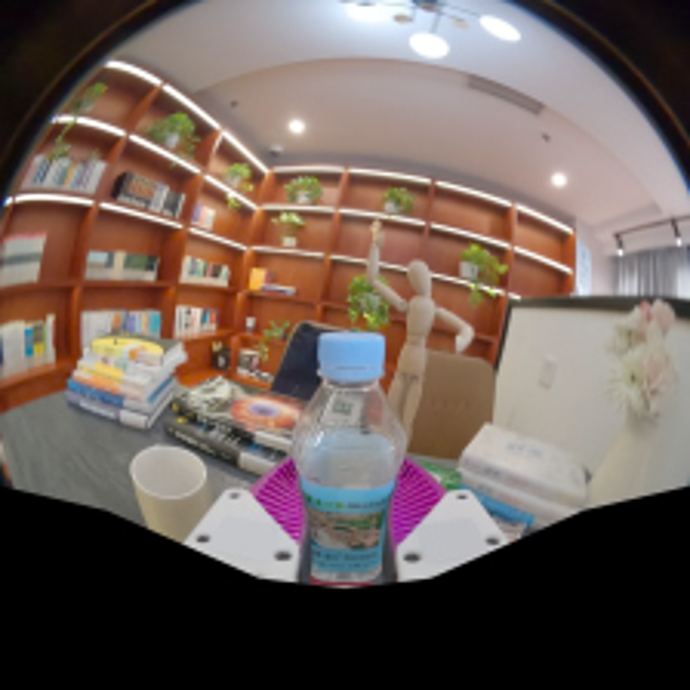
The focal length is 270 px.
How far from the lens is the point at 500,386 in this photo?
1.108 metres

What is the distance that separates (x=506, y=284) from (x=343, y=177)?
173.5 centimetres

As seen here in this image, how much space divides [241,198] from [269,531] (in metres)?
2.488

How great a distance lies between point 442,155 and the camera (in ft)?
5.690

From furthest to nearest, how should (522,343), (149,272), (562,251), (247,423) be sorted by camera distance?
(562,251), (149,272), (522,343), (247,423)

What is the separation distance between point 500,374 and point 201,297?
2336mm

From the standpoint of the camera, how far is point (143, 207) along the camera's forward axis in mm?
1067

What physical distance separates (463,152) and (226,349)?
8.994 ft

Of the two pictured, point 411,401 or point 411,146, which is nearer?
point 411,401

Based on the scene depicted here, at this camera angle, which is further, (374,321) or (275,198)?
(275,198)

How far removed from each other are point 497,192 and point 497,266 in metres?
0.781

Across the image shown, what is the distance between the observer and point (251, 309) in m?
2.599

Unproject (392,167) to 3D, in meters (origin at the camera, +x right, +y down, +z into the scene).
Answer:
(0.419, -1.600, 2.047)

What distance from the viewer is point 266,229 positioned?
2468 mm

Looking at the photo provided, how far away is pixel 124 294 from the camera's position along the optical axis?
4.251 feet

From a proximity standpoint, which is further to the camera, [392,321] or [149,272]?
[392,321]

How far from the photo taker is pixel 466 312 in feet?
7.228

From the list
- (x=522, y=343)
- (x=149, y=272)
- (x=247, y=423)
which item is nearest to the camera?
(x=247, y=423)

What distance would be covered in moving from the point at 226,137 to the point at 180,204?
2.243 ft

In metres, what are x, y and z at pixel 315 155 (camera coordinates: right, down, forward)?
(-0.301, -1.823, 2.130)

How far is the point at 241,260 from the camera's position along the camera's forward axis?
246.7cm

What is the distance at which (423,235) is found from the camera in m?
2.072

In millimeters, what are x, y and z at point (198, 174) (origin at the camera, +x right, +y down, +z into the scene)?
(-1065, -1220, 1416)
